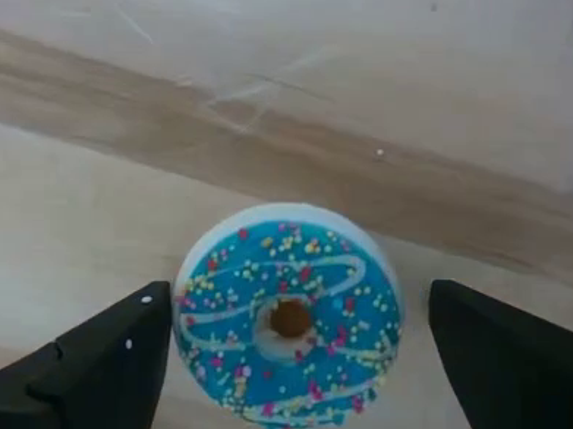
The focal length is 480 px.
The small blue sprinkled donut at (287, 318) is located 1.4 cm from the end effector's fingertips.
